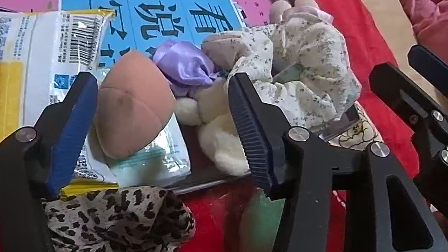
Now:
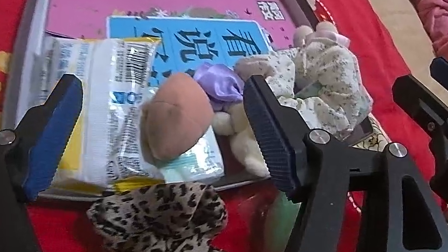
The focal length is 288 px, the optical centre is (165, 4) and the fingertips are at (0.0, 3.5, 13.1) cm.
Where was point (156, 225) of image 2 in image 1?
[110, 234]
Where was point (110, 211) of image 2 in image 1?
[54, 220]
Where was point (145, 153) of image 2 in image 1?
[94, 150]
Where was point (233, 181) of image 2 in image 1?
[202, 181]
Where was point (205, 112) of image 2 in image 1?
[165, 100]
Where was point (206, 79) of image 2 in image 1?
[169, 59]
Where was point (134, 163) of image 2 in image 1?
[80, 162]
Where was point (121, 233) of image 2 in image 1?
[69, 245]
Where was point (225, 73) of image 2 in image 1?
[191, 52]
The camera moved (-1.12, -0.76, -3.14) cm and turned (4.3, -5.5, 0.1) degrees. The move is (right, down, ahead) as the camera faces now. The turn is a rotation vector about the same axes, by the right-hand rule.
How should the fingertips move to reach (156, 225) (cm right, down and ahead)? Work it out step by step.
Match in image 1: (110, 234)
Lens distortion: too large to triangulate
Depth: about 12.9 cm
Right of the camera: about -0.5 cm
Down from the camera: about 12.7 cm
Offset = (right, down, depth) - fingertips = (-0.5, 12.7, 12.9) - (0.0, 3.5, 13.1) = (-0.5, 9.2, -0.2) cm
If I closed now, would that point be between the fingertips? no
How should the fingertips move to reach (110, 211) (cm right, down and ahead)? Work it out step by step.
Match in image 1: (54, 220)
Lens distortion: too large to triangulate
Depth: about 12.4 cm
Right of the camera: about -3.0 cm
Down from the camera: about 11.3 cm
Offset = (right, down, depth) - fingertips = (-3.0, 11.3, 12.4) - (0.0, 3.5, 13.1) = (-3.0, 7.8, -0.7) cm
If I closed now, would that point be between the fingertips? no
